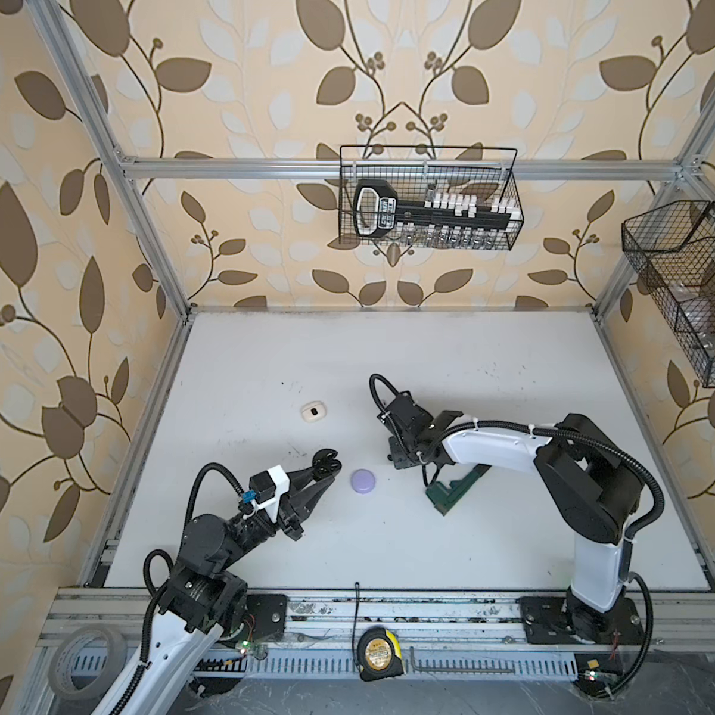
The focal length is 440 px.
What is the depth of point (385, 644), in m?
0.698
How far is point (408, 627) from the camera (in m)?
0.751
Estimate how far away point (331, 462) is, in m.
0.700
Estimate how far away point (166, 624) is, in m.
0.577
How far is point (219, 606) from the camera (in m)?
0.601
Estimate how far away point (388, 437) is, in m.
0.767
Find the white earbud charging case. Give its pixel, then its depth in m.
(311, 412), 0.991 m
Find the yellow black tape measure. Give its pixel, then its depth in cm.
(379, 654), 69.0 cm
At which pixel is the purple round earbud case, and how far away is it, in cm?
(363, 481), 90.1 cm
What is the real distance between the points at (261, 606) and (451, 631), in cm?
33.0
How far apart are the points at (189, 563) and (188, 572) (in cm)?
1.2
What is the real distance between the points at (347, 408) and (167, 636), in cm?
56.5
